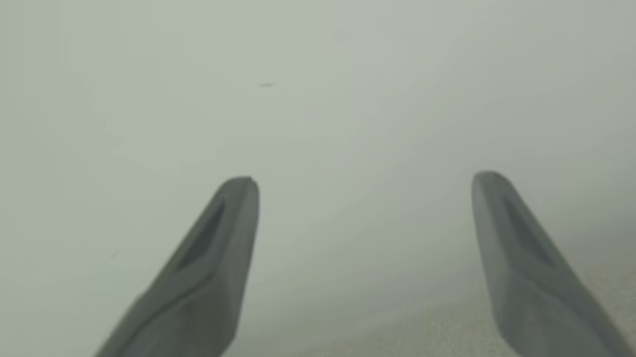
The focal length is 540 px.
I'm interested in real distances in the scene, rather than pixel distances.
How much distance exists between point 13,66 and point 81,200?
0.445ft

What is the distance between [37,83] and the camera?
0.499 m

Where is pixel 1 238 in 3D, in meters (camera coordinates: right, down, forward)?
(-0.308, 0.058, 0.571)

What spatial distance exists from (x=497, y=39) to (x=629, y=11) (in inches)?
4.95

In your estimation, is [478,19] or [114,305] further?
[114,305]

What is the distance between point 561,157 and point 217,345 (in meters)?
0.506

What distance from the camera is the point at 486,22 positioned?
463 millimetres

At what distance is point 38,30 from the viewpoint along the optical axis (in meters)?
0.478

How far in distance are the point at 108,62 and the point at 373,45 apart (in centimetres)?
23.0

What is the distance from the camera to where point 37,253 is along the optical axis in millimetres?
578

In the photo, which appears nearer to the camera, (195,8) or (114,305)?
(195,8)

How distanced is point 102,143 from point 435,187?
0.317m

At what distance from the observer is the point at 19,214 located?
1.833ft

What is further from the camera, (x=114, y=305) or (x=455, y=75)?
(x=114, y=305)

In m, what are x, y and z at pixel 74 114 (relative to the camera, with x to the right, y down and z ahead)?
(-0.216, -0.059, 0.511)

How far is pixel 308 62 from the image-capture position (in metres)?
0.484

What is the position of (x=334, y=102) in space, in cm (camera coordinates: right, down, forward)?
(1.5, -7.1, 49.9)

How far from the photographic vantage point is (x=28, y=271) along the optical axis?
0.589 metres

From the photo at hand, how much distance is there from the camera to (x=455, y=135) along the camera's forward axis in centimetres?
51.1

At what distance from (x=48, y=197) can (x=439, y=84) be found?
0.386 metres

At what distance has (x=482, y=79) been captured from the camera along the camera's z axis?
0.485m
